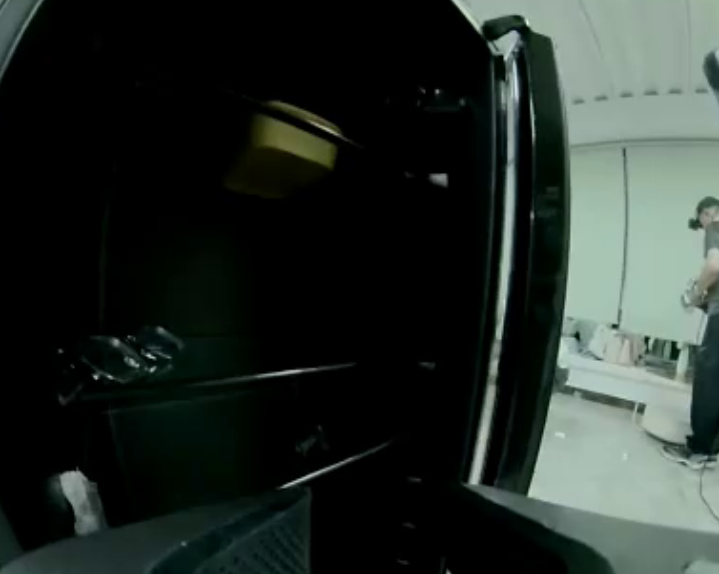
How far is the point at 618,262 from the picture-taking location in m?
2.180

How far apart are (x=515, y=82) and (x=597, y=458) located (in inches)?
71.70

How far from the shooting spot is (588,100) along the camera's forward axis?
2.214 m

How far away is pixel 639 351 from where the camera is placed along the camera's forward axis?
1860mm

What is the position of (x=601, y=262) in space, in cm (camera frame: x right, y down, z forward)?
(234.8, -33.5, 230.8)

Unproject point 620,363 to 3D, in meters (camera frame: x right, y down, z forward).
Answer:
(2.309, 0.591, 1.907)

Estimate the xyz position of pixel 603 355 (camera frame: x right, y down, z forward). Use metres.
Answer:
(2.214, 0.548, 2.044)

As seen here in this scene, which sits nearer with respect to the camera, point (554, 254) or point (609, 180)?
point (554, 254)

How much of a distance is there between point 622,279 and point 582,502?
91.23 inches

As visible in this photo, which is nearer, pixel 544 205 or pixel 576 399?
pixel 544 205

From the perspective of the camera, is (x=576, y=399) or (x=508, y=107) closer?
(x=508, y=107)

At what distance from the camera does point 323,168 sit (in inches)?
12.43

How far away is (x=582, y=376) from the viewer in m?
2.152

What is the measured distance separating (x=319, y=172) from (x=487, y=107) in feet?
0.620

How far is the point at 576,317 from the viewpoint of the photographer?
8.006ft

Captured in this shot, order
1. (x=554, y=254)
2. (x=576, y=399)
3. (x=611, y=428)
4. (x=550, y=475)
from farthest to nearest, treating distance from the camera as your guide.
1. (x=576, y=399)
2. (x=611, y=428)
3. (x=550, y=475)
4. (x=554, y=254)

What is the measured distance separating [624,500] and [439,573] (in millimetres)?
1253

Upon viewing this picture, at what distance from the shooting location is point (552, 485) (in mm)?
924

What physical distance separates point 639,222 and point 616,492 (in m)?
2.524

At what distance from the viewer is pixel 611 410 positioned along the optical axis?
5.906ft

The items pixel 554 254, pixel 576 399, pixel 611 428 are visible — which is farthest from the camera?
pixel 576 399

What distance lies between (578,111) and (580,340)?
238.5 centimetres

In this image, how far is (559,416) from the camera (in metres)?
1.728
